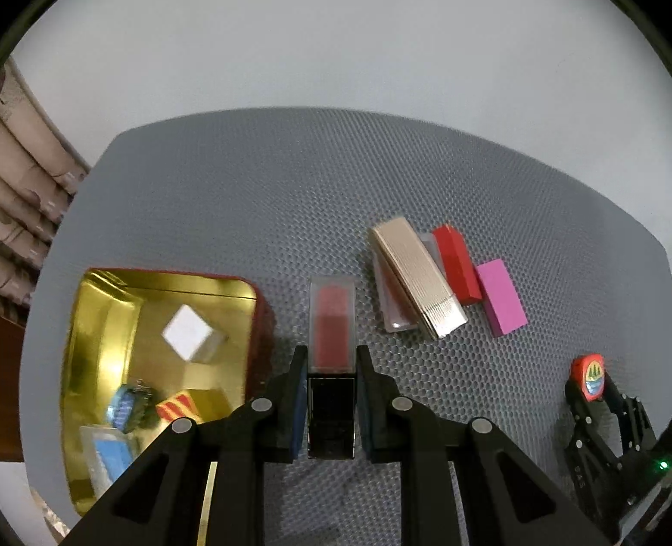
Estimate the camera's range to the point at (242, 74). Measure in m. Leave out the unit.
0.257
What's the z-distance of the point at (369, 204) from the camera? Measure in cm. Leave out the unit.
22.0
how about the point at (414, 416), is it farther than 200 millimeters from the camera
no
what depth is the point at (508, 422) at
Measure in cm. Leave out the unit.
14.4
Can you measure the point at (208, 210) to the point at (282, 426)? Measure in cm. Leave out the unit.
22.6
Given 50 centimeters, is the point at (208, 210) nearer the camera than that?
yes
